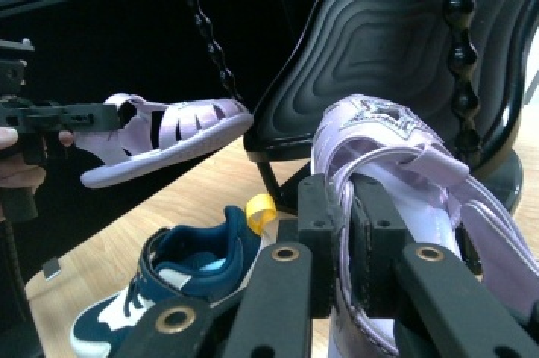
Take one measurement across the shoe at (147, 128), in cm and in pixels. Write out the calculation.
Real size ≈ 14.4 cm
Opposite edges: (84, 149), (232, 100)
Apparent size = √((232 − 84)² + (149 − 100)²) = 156 px
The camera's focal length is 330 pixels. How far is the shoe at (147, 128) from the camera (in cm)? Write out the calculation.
Distance = focal length × real size / apparent size = 330 × 14.4 / 156 = 30.5 cm
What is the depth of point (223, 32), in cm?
129.4
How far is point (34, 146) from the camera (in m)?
0.285
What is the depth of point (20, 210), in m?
0.306
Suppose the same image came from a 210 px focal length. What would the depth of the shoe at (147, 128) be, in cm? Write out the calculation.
Distance = focal length × real size / apparent size = 210 × 14.4 / 156 = 19.4 cm
